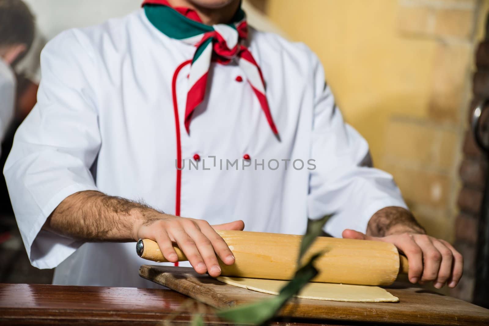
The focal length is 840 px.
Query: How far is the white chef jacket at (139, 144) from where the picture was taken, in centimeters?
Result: Roughly 145.7 cm from the viewpoint.
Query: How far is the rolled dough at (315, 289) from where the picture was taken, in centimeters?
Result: Roughly 114.4 cm from the viewpoint.
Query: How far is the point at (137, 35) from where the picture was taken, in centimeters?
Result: Roughly 153.3 cm from the viewpoint.
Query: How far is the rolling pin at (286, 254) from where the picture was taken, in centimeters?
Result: Roughly 115.9 cm from the viewpoint.
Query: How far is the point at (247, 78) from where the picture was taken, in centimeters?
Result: Roughly 155.9 cm from the viewpoint.
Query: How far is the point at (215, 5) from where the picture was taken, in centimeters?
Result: Roughly 150.9 cm from the viewpoint.
